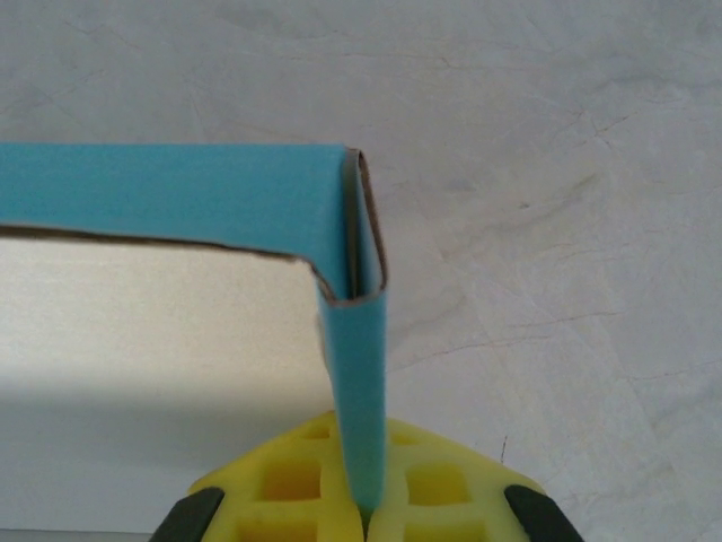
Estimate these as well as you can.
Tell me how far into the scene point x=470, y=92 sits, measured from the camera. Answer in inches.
8.4 inches
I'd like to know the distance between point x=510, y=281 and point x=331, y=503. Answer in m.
0.171 meters
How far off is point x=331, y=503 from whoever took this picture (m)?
0.060 meters
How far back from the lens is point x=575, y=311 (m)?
0.216 meters
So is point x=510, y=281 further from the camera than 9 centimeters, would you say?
yes
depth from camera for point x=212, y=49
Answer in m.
0.190 meters
